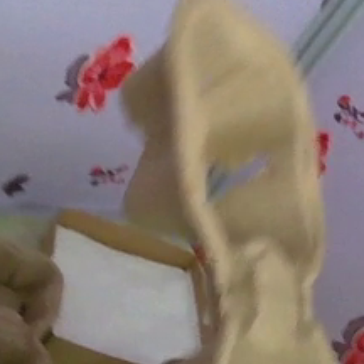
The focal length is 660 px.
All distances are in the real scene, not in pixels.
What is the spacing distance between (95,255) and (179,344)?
0.517 feet

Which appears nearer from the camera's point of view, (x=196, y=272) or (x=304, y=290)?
(x=304, y=290)

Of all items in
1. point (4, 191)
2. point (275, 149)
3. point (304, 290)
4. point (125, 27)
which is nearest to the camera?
point (304, 290)

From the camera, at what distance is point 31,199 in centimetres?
92.4

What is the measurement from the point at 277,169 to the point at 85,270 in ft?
1.95

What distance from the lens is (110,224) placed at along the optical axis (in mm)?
881

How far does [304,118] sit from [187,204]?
102mm

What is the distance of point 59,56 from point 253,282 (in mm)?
610

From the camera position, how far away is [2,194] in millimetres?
891

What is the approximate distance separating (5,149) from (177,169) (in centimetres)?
67.7

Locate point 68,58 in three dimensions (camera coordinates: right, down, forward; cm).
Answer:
(-13.4, -14.6, 77.7)

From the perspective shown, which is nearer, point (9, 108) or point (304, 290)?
point (304, 290)

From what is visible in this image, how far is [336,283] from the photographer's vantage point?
902mm

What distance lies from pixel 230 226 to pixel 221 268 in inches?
2.72

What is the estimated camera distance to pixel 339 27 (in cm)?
91.0

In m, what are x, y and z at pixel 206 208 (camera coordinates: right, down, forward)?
(0.007, 0.008, 0.194)

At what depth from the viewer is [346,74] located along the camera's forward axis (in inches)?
35.99

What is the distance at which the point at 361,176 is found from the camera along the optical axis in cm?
88.7

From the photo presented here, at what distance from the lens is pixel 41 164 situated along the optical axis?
88.3cm

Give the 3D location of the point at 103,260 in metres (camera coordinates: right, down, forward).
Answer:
(-0.102, 0.102, 0.865)

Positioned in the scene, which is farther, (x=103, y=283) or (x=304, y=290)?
(x=103, y=283)

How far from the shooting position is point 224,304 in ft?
0.65

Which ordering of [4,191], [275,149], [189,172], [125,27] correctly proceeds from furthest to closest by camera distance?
[4,191] > [125,27] > [275,149] > [189,172]
